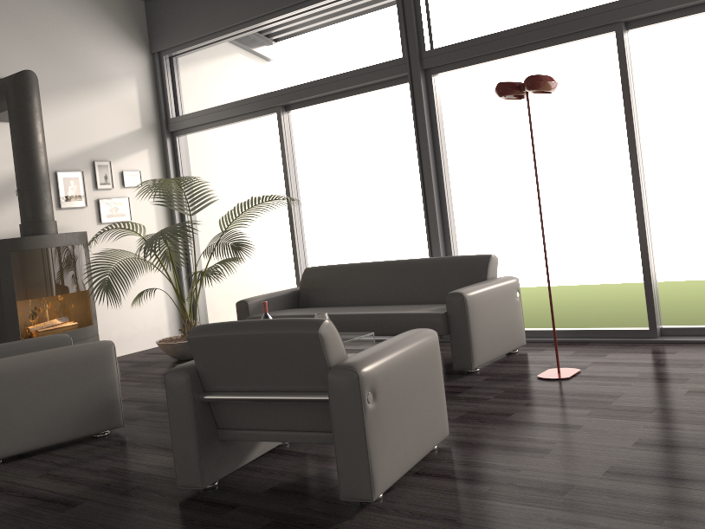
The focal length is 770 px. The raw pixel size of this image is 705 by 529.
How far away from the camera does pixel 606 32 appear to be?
5.28 metres

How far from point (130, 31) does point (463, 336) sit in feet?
16.8

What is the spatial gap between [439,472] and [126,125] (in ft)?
18.9

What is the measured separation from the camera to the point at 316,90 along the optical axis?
22.4 feet

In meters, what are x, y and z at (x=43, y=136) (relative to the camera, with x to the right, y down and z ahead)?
(-2.58, -1.07, 6.37)

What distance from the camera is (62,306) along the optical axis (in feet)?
21.5

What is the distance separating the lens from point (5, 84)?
6.25m

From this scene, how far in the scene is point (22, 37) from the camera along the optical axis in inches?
272

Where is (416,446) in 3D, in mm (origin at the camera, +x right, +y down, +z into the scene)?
(263, 751, 3223)

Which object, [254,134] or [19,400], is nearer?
[19,400]

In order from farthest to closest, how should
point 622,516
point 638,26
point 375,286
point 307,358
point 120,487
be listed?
point 375,286, point 638,26, point 120,487, point 307,358, point 622,516

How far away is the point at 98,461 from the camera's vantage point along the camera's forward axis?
3.96m

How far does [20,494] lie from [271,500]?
1.29 metres

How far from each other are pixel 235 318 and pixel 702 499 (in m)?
6.70

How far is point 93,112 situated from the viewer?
24.6 feet

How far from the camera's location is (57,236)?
249 inches

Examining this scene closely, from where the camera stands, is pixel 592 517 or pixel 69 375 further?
pixel 69 375

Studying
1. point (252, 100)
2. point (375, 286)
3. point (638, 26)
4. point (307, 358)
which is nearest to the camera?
point (307, 358)

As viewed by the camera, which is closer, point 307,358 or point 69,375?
point 307,358

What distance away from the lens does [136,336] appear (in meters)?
7.76

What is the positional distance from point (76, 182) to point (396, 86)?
10.5 feet

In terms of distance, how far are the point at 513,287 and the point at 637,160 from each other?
1.22 meters

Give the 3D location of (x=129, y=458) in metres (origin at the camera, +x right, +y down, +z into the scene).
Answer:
(-1.13, 0.98, 3.96)
